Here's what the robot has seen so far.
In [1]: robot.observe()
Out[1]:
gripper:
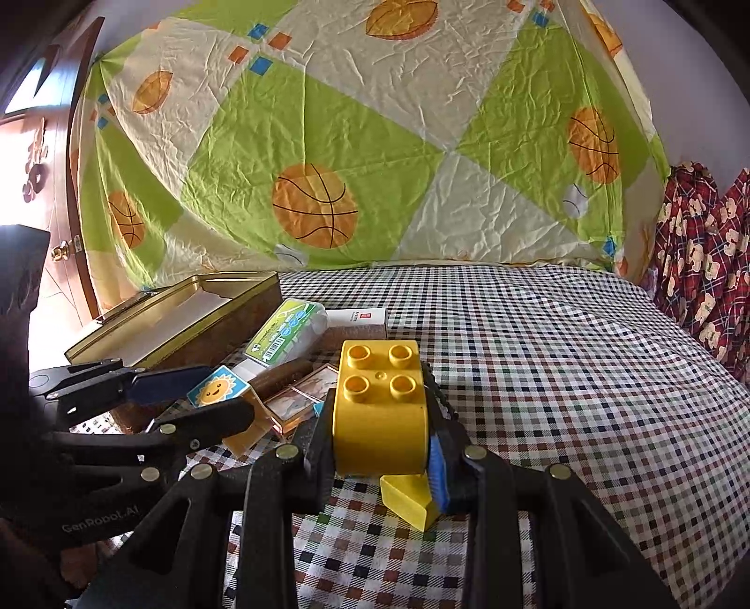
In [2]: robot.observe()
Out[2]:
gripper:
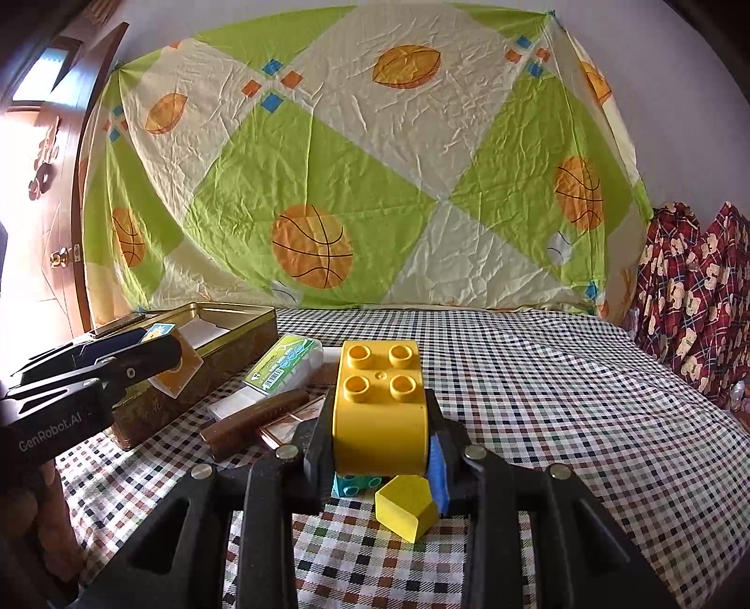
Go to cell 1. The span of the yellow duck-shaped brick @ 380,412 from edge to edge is 31 millimetres.
